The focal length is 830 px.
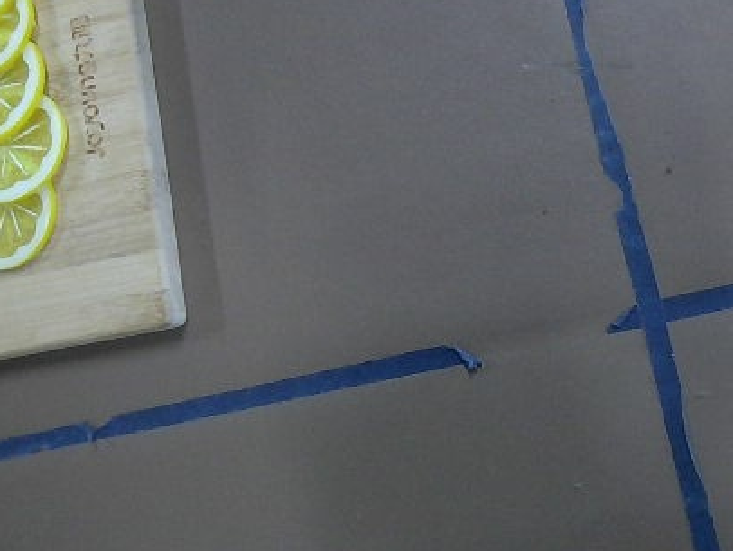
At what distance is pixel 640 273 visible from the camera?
1.158 ft

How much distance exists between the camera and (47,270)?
0.41 meters

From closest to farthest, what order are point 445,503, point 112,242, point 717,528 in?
point 717,528
point 445,503
point 112,242

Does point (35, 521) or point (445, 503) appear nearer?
point (445, 503)

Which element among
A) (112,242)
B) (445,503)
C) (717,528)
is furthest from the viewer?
(112,242)

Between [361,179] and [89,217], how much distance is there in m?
0.13

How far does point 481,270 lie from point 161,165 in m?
0.16

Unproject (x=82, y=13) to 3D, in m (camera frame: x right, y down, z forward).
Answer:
(-0.138, -0.127, 0.409)

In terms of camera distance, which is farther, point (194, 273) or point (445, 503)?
point (194, 273)

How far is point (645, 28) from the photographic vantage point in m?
0.35

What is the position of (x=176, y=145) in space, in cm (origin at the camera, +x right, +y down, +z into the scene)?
(-9.2, -6.3, 41.0)

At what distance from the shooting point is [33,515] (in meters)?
0.42

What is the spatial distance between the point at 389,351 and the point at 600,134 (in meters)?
0.14

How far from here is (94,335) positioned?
402mm

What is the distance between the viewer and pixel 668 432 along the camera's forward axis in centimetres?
34.9

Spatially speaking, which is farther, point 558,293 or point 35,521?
point 35,521

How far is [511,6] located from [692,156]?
0.10 m

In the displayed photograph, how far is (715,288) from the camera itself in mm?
345

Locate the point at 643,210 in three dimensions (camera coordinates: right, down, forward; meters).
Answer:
(0.120, -0.028, 0.353)

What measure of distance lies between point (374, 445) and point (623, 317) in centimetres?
12.5

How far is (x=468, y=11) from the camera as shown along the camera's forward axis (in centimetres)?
37.6

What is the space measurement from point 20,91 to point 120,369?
0.465 ft

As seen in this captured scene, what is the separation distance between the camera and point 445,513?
37.2 cm
